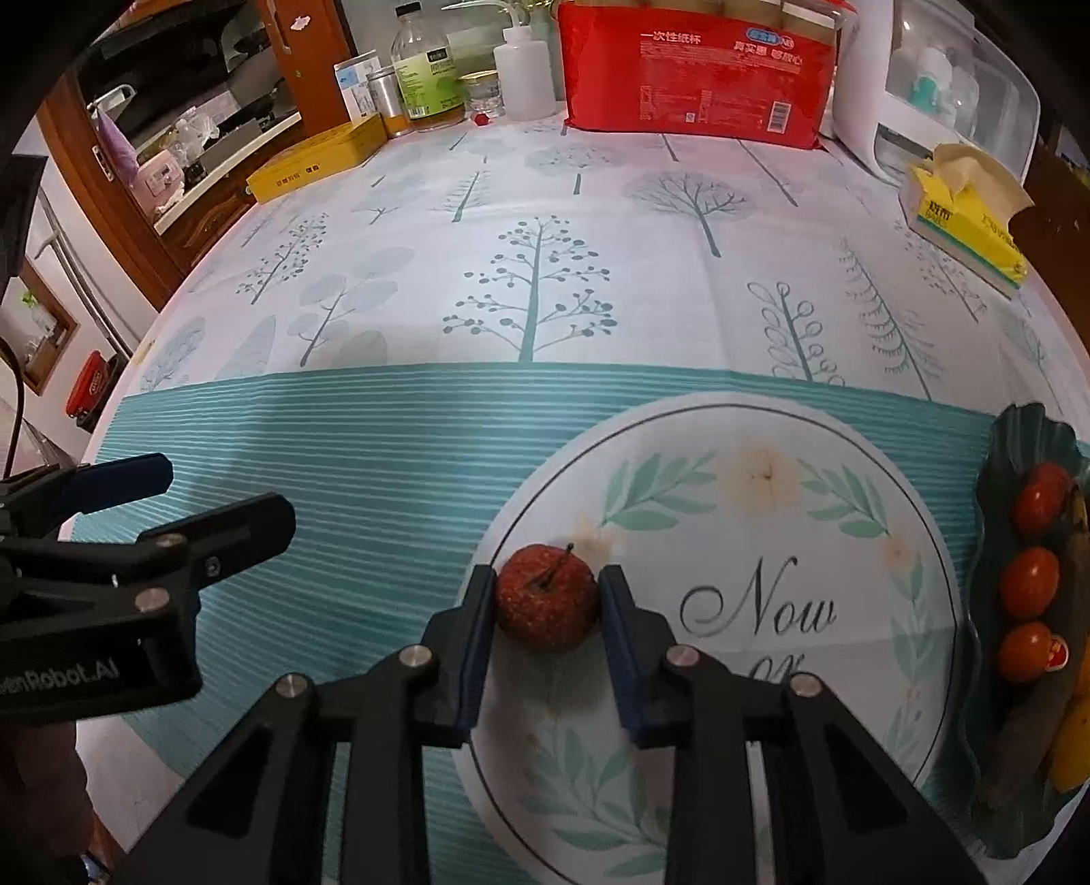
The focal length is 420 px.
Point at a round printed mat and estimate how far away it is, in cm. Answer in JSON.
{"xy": [785, 544], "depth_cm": 12.5}
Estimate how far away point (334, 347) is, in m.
0.20
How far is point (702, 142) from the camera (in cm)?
28.5
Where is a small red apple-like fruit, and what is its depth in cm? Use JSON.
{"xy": [545, 601], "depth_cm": 10.5}
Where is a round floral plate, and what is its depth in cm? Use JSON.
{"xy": [770, 435], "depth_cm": 14.4}
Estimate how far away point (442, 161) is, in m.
0.31
